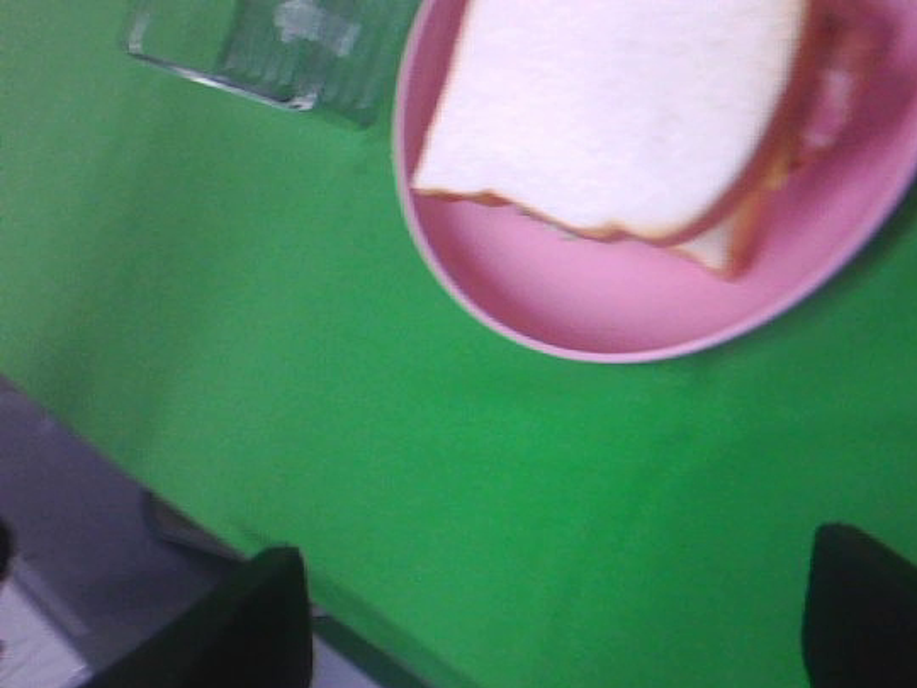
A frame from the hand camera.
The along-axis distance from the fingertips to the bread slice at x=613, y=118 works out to 18.5cm.
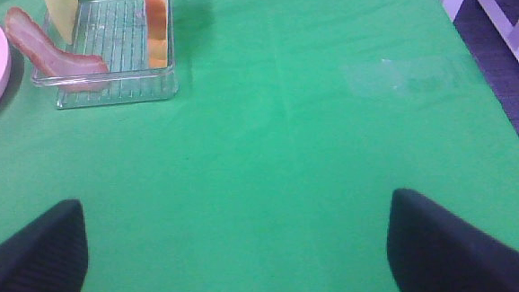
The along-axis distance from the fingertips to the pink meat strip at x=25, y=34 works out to 31.5cm.
